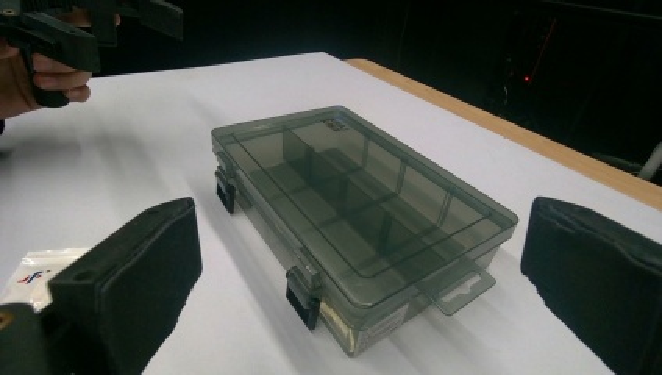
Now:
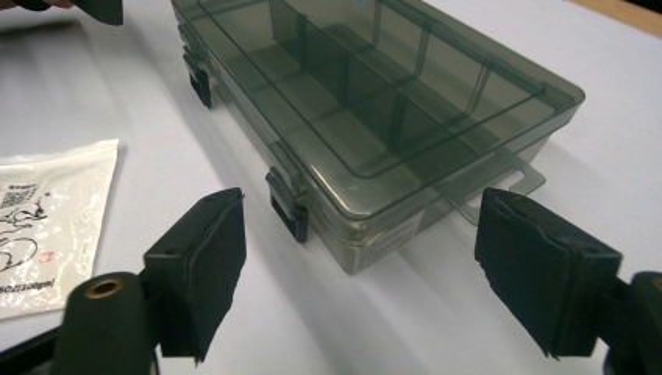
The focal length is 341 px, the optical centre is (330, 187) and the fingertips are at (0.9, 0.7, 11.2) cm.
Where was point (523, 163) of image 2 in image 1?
[480, 268]
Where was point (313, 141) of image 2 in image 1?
[322, 243]
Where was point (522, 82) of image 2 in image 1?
[475, 206]
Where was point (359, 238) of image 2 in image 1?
[361, 324]
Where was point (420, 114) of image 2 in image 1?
[400, 226]
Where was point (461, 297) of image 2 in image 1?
out of view
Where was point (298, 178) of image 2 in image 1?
[316, 276]
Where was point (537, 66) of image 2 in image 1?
[485, 196]
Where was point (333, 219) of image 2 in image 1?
[342, 308]
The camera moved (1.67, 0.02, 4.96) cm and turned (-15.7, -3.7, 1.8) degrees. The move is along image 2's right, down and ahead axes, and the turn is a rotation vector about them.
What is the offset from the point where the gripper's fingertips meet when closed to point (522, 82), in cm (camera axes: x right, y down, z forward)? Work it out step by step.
Same point in image 1: (475, 206)
Lens distortion: small, but there's too little parallax to triangulate reliably
Depth by eye ≈ 17.0 cm
Right of the camera = (x − centre x) × depth / focal length = (522 − 330) × 17.0 / 341 = 9.6 cm
Down from the camera = (y − centre y) × depth / focal length = (82 − 187) × 17.0 / 341 = -5.2 cm
From the fingertips = (right, down, depth) − fingertips = (9.6, -5.2, 17.0) − (0.9, 0.7, 11.2) = (8.7, -5.9, 5.8) cm
Between the fingers? no
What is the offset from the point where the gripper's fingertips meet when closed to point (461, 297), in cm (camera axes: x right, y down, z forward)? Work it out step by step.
Same point in image 1: out of view, so can't triangulate
Depth by eye ≈ 14.4 cm
Right of the camera = (x − centre x) × depth / focal length = (461 − 330) × 14.4 / 341 = 5.5 cm
Down from the camera = (y − centre y) × depth / focal length = (297 − 187) × 14.4 / 341 = 4.6 cm
From the fingertips = (right, down, depth) − fingertips = (5.5, 4.6, 14.4) − (0.9, 0.7, 11.2) = (4.6, 3.9, 3.2) cm
Between the fingers? no
